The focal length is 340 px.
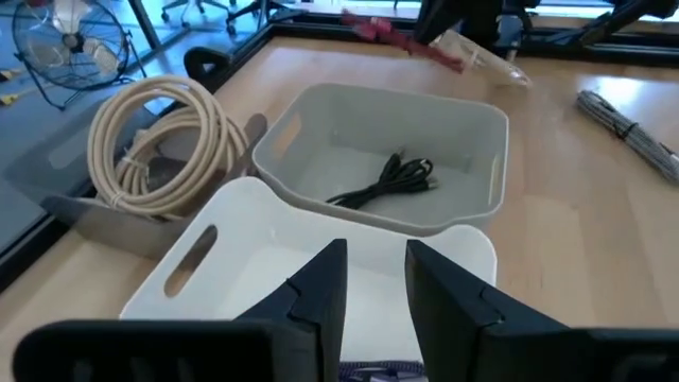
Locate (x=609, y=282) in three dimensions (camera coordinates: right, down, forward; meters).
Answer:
(0.214, 0.071, 0.272)

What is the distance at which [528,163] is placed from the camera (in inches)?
14.62

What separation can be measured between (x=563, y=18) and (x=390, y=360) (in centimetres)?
62.8

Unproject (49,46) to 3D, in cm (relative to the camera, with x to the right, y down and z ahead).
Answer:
(-174.6, -88.3, 202.3)

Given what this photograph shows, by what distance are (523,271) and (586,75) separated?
1.198 ft

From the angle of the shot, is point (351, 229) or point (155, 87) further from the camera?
point (155, 87)

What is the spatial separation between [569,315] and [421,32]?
1.031ft

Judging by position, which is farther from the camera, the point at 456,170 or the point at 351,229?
the point at 456,170

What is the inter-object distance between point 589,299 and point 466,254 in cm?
12.3

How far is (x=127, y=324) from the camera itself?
0.116 ft

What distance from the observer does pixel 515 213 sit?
12.83 inches

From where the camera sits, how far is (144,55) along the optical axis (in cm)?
256.8

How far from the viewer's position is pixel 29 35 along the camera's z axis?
2067mm

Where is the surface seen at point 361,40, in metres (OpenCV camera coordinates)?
(0.033, -0.271, 0.604)

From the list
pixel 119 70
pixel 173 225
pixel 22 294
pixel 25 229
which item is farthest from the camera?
pixel 119 70

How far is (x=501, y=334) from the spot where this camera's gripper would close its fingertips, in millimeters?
58

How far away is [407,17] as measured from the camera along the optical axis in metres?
0.615

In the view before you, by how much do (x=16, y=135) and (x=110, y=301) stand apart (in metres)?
2.522

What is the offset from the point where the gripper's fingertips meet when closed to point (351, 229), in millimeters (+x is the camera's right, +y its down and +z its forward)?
(-3, 8, 154)

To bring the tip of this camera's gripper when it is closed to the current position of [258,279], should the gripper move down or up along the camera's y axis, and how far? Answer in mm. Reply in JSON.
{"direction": "down", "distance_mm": 53}

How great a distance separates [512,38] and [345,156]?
0.349 m

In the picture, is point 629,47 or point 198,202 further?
point 629,47

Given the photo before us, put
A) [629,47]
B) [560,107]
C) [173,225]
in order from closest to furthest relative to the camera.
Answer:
[173,225]
[560,107]
[629,47]

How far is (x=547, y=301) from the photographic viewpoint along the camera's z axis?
0.265 m

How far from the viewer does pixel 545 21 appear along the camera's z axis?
1.864 feet

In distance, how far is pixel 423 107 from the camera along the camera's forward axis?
34.2 cm

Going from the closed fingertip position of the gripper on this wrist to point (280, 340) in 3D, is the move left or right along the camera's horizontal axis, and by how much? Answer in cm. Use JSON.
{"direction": "left", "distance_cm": 1.7}
